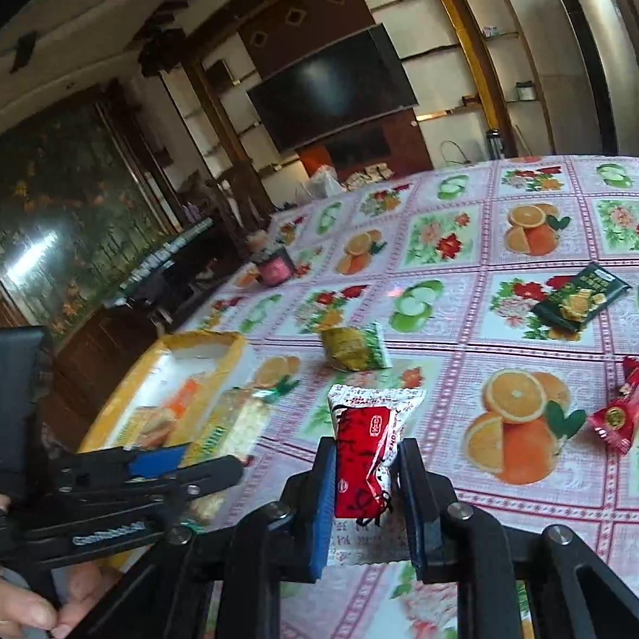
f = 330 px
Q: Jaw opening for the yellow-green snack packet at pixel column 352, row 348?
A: about 5.2 centimeters
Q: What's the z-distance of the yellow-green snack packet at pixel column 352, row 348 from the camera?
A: about 28.1 centimeters
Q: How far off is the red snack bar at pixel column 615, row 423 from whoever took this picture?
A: about 15.6 centimeters
